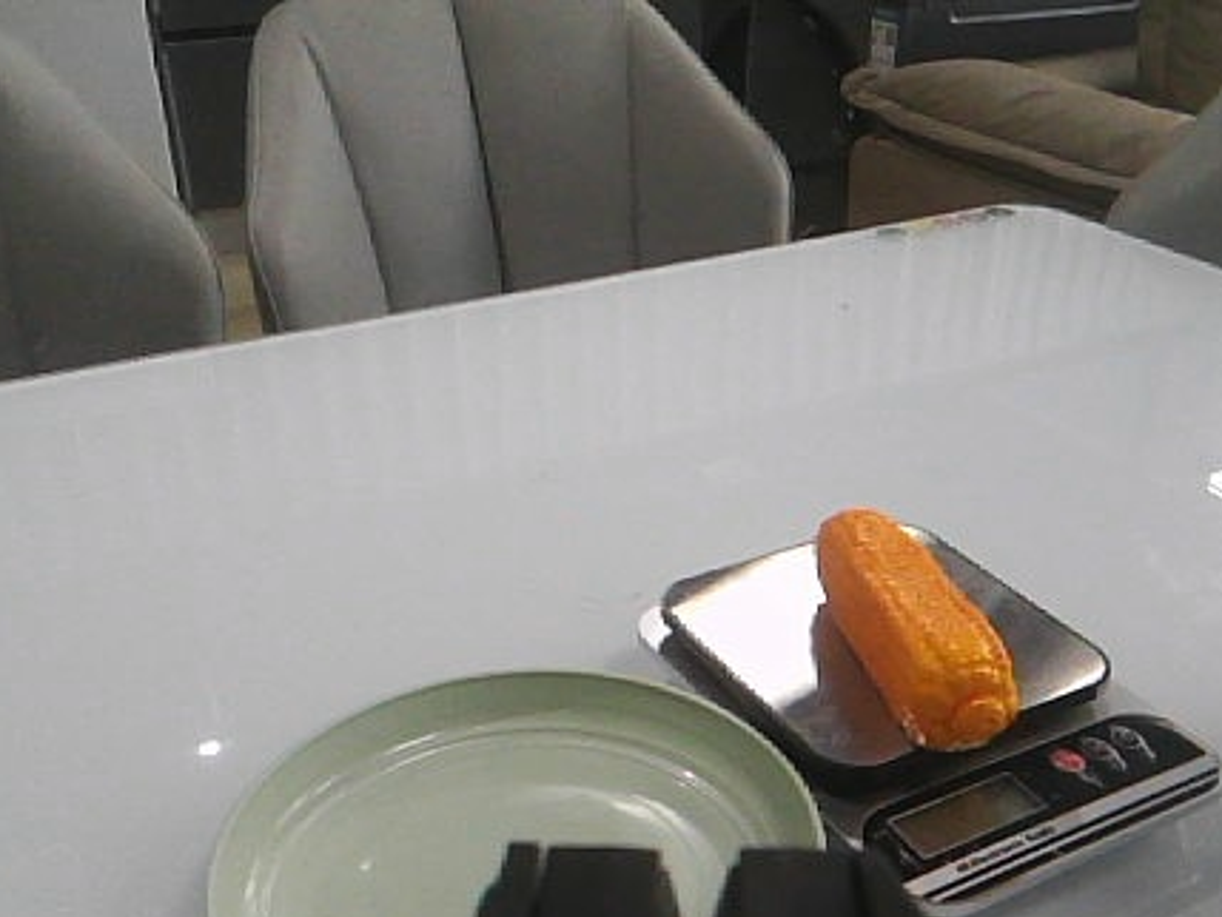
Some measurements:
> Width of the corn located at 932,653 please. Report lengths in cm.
Approx. 4.3 centimeters.
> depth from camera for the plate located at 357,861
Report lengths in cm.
Approx. 47.8 centimeters.
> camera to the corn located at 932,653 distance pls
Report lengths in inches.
Approx. 18.5 inches.
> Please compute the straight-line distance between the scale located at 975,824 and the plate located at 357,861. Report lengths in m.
Approx. 0.211 meters.
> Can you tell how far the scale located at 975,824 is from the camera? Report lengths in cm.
Approx. 47.5 centimeters.
